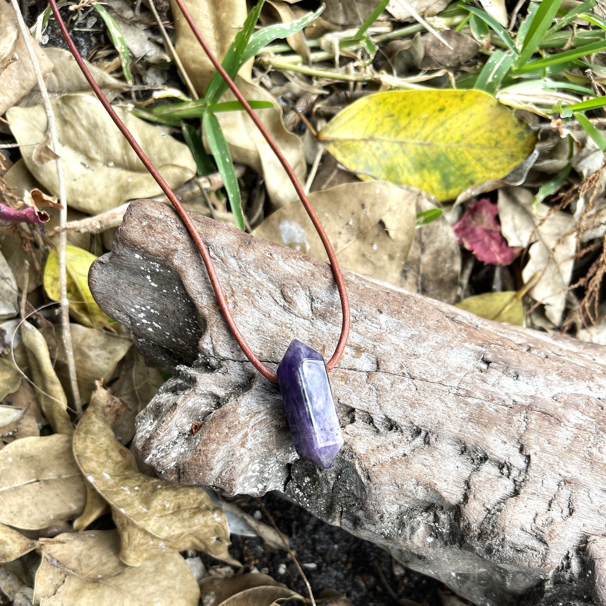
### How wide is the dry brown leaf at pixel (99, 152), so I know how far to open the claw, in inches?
approx. 1.3 inches

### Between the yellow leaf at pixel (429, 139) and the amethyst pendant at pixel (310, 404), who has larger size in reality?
the yellow leaf

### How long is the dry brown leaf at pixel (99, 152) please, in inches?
approx. 2.3 inches

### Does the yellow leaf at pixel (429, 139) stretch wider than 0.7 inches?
yes

